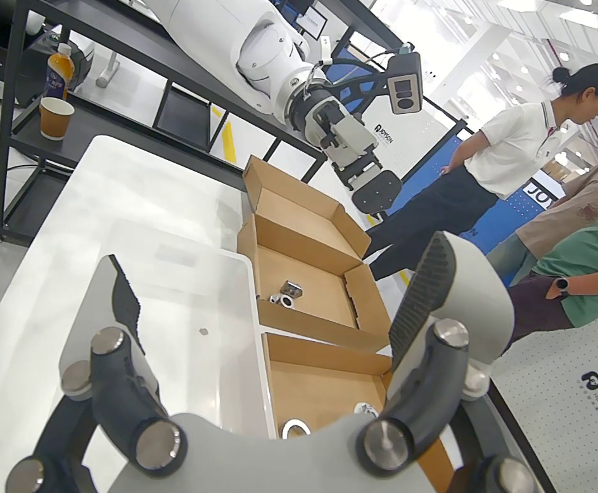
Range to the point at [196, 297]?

0.451 metres

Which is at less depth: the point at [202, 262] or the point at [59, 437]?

The point at [59, 437]

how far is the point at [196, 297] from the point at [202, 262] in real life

0.051 metres

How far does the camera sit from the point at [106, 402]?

0.065 metres

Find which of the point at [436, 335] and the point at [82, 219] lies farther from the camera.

The point at [82, 219]

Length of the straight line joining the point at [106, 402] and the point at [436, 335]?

0.075 metres

